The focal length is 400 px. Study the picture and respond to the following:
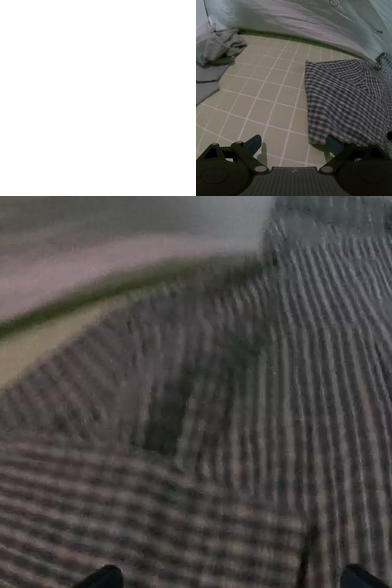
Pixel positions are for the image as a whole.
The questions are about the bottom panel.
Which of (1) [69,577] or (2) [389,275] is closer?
(1) [69,577]

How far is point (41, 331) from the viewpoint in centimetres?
35.2

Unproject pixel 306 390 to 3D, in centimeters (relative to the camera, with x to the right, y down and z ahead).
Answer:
(6.0, -0.2, 21.1)

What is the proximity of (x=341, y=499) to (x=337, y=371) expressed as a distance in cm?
8.7

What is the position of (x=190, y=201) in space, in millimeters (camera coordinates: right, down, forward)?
(-9, -177, 338)

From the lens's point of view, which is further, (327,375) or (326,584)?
(327,375)

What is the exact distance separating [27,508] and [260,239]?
0.31 meters

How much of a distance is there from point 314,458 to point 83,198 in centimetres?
29.8

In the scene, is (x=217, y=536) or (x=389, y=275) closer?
(x=217, y=536)

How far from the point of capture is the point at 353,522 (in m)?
0.14

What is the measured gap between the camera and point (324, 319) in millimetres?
262

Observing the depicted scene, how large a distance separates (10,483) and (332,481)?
0.544 feet

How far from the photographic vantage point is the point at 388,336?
0.768ft

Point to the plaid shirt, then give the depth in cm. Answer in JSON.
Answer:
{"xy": [280, 422], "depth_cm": 19.8}

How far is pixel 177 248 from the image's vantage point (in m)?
0.35

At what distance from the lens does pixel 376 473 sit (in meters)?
0.16

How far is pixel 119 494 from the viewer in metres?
0.17

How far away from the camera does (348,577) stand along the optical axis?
0.10 metres
